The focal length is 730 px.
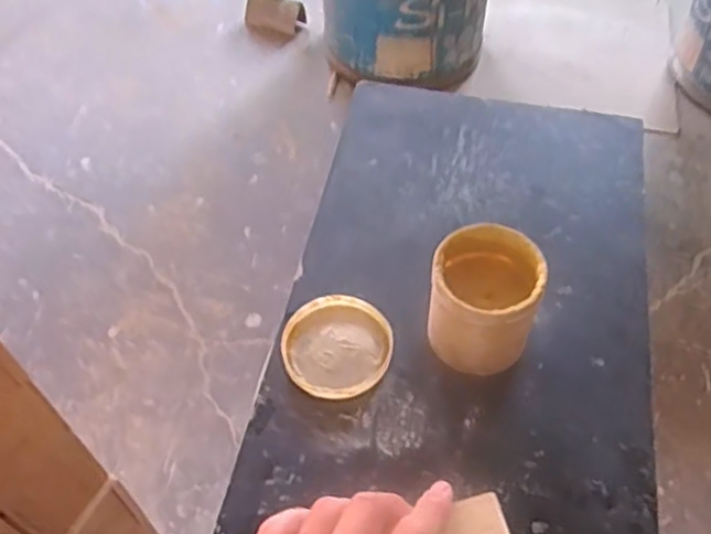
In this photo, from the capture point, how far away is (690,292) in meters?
1.041

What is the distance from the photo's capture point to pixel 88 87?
4.366 ft

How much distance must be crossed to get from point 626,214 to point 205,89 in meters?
0.896

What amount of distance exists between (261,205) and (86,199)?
0.280m

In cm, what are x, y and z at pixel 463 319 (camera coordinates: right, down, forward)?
(7.6, 3.7, 50.3)

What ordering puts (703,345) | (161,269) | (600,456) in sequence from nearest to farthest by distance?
(600,456) → (703,345) → (161,269)

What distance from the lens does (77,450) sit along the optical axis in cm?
62.8

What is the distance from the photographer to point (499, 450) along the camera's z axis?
52.3cm

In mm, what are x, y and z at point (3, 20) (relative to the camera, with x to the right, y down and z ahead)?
(-679, -477, 1451)

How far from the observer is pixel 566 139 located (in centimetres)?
71.5

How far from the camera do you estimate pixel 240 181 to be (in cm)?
119.6

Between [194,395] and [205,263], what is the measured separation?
0.224 metres

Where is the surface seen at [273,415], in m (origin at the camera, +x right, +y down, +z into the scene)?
(-0.060, 0.110, 0.541)

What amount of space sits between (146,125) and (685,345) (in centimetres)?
93.8

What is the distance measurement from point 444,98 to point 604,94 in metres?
0.690

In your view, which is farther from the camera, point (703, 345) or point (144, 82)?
point (144, 82)

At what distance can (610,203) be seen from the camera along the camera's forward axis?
661 millimetres

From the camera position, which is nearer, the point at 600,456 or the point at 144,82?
the point at 600,456

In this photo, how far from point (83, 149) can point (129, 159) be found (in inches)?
3.30

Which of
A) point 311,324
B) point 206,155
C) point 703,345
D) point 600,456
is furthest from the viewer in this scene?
point 206,155

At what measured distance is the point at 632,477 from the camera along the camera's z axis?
0.508 metres

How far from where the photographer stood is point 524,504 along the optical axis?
0.496m

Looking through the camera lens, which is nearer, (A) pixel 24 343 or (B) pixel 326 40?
(A) pixel 24 343
